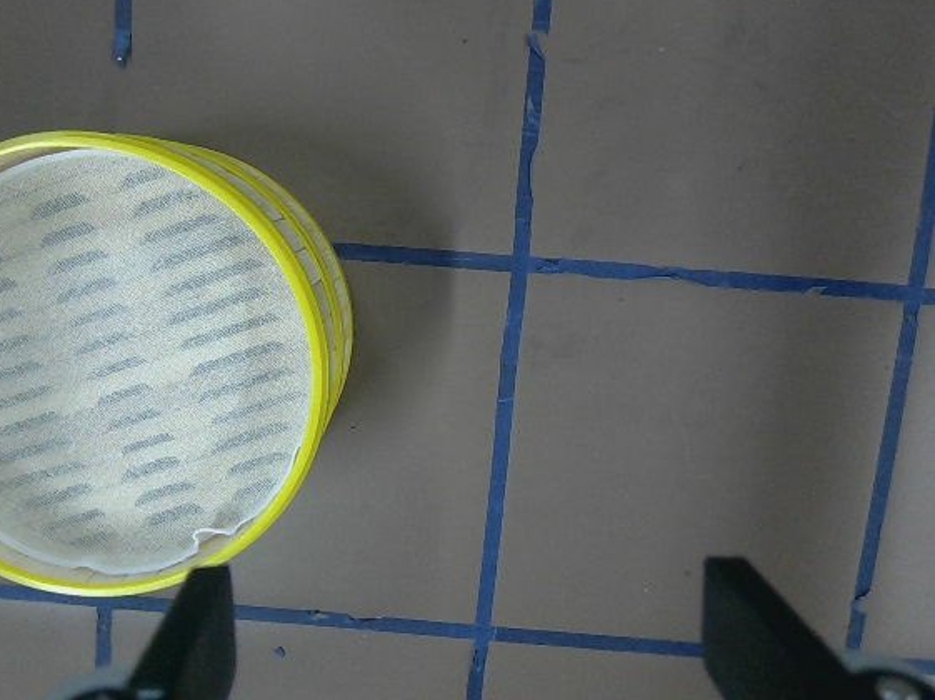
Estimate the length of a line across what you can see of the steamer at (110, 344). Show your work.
True size ≈ 21.8 cm
Opposite edges: (110, 134), (110, 597)
Size in the image = 597 − 134 = 463 px
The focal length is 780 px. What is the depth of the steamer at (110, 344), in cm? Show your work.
Depth = focal length × true size / size in the image = 780 × 21.8 / 463 = 36.7 cm
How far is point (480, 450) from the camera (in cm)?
48.3
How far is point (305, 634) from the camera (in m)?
0.503
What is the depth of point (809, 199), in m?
0.456
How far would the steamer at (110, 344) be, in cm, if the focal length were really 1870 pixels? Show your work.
Depth = focal length × true size / size in the image = 1870 × 21.8 / 463 = 88.0 cm
